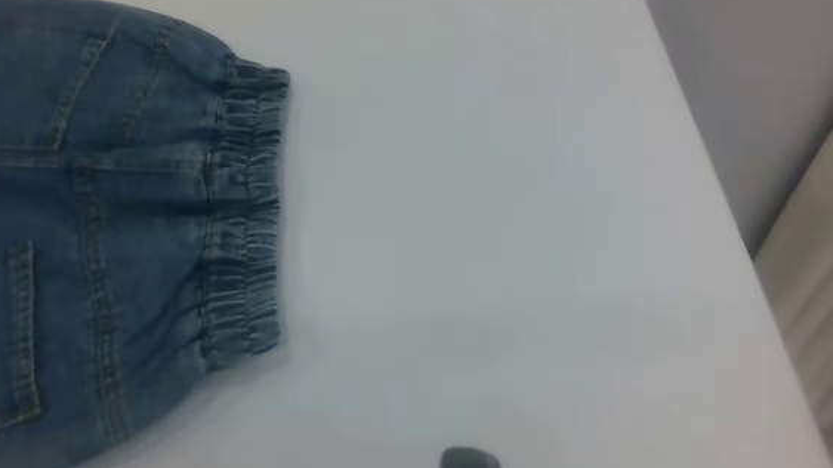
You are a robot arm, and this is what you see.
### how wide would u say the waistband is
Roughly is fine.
4 cm.

